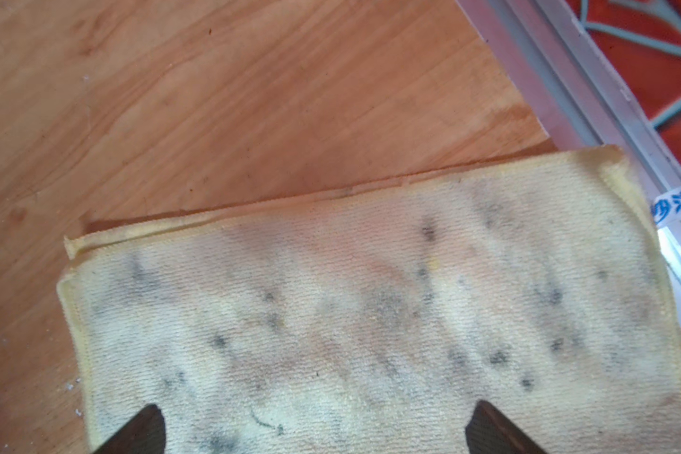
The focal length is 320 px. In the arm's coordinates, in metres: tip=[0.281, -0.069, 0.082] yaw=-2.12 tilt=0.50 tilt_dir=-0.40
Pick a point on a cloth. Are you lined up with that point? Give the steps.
Cloth: pixel (317, 326)
Where the gripper would land: (333, 351)
Offset right in the image ≈ -0.008 m
Offset up in the image ≈ 0.011 m
Image right, in the arm's axes = (cos(yaw), sin(yaw)) = (cos(-2.12), sin(-2.12)) = (-0.522, -0.853)
Image up, in the arm's axes = (-sin(yaw), cos(yaw)) = (0.853, -0.522)
Move = offset right × image right + offset up × image up = -0.008 × (-0.522, -0.853) + 0.011 × (0.853, -0.522) = (0.014, 0.001) m
New position = tip + move = (0.281, -0.069) + (0.014, 0.001) = (0.295, -0.068) m
Distance to move = √(0.014² + 0.001²) = 0.014 m
Lined up (within 0.02 m)? 0.014 < 0.02, so yes
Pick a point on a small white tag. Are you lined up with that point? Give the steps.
Small white tag: pixel (664, 212)
Where the gripper would land: (333, 351)
Offset right in the image ≈ 0.159 m
Offset up in the image ≈ 0.067 m
Image right, in the arm's axes = (cos(yaw), sin(yaw)) = (cos(-2.12), sin(-2.12)) = (-0.522, -0.853)
Image up, in the arm's axes = (-sin(yaw), cos(yaw)) = (0.853, -0.522)
Move = offset right × image right + offset up × image up = 0.159 × (-0.522, -0.853) + 0.067 × (0.853, -0.522) = (-0.026, -0.171) m
New position = tip + move = (0.281, -0.069) + (-0.026, -0.171) = (0.255, -0.240) m
Distance to move = √((-0.026)² + (-0.171)²) = 0.173 m
Lined up (within 0.02 m)? 0.173 ≥ 0.02, so no
